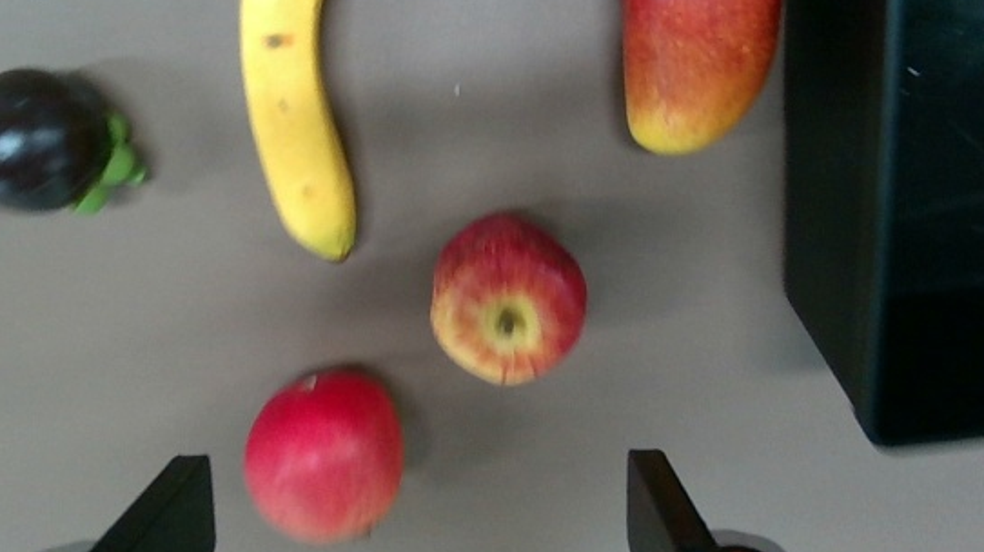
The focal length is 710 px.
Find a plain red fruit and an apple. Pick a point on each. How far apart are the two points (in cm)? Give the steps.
Plain red fruit: pixel (322, 453), depth ≈ 32.0 cm
Apple: pixel (509, 300), depth ≈ 29.5 cm
Gap in the image plane ≈ 11.1 cm
Depth gap = 32.0 − 29.5 = 2.5 cm
Distance = √(gap in the image plane² + depth gap²) = √(11.1² + 2.5²) = 11.4 cm
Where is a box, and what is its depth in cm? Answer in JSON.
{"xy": [926, 122], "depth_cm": 32.7}
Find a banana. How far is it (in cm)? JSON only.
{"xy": [296, 31], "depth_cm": 28.3}
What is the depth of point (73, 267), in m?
0.356
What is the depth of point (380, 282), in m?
0.356
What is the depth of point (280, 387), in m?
0.377
